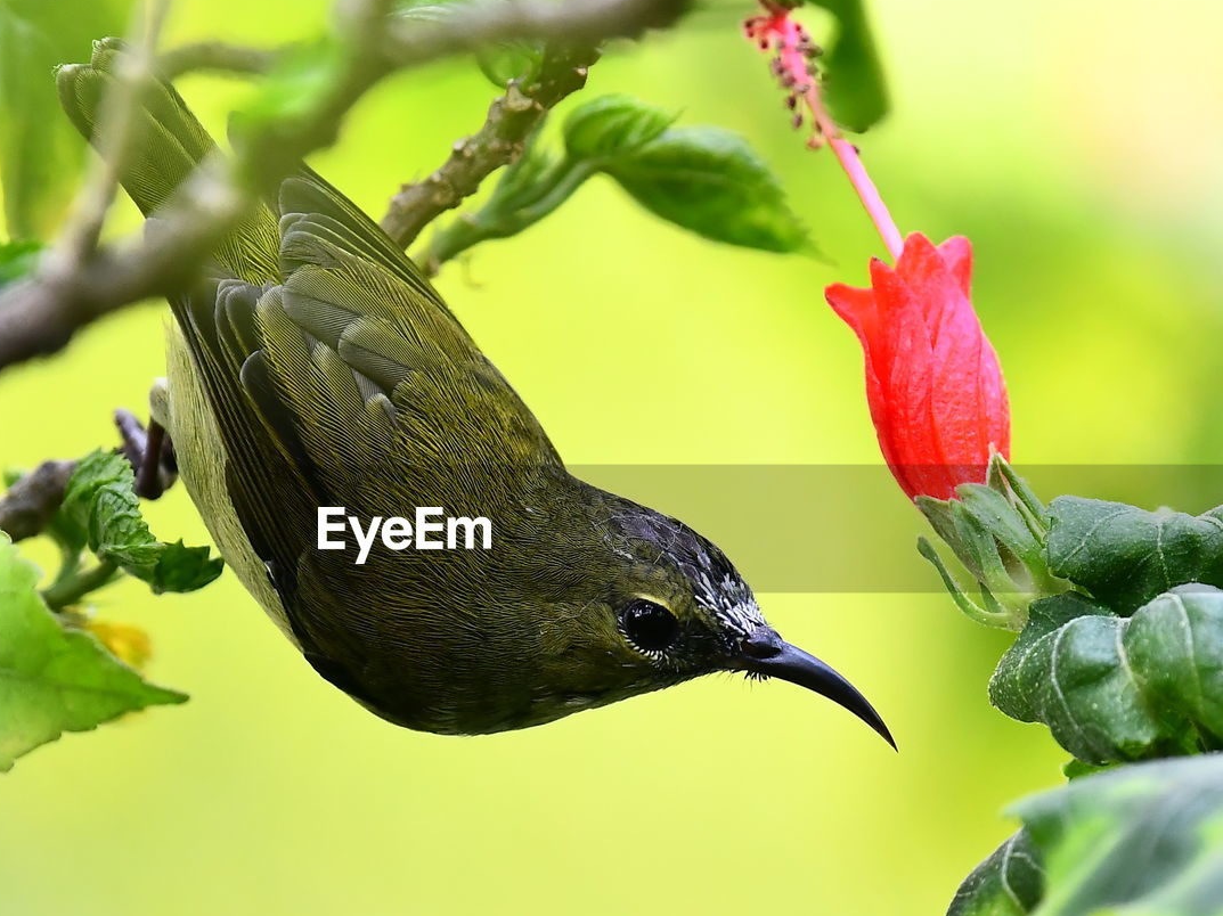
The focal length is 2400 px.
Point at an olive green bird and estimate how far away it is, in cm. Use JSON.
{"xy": [396, 443], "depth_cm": 22.8}
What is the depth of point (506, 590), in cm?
22.9
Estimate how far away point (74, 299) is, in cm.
12.4
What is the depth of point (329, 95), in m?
0.122
